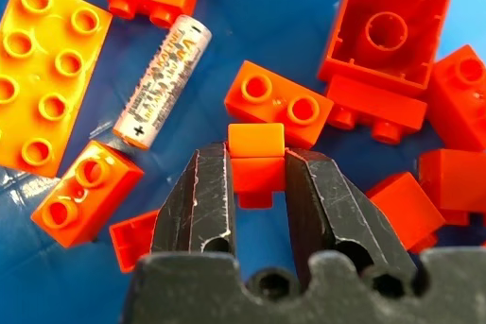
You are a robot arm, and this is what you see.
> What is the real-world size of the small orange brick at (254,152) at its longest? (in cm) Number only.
1.6
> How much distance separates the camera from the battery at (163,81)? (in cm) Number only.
12.5
